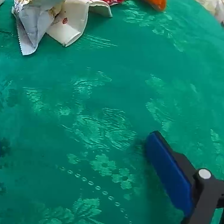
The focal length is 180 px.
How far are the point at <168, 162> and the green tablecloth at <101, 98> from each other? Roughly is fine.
0.07 m
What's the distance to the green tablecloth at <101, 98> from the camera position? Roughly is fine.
0.13 m
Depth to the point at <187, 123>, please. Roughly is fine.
0.13 m
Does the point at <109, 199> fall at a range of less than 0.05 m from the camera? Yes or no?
no
